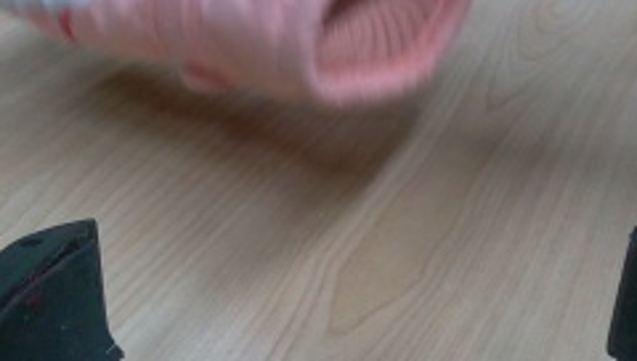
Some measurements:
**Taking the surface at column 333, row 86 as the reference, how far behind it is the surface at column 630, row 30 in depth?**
My estimate is 12.9 centimetres.

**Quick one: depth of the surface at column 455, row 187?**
About 20.4 centimetres.

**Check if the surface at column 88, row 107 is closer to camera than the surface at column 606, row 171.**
Nope

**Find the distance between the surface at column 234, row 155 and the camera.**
Roughly 22.1 centimetres from the viewpoint.

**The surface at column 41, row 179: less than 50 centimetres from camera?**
Yep

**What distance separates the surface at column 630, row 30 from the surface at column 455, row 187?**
15.8 centimetres or so.

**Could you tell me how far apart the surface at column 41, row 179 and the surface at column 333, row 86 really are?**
12.2 centimetres

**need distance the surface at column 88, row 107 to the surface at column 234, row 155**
Close to 7.7 centimetres.

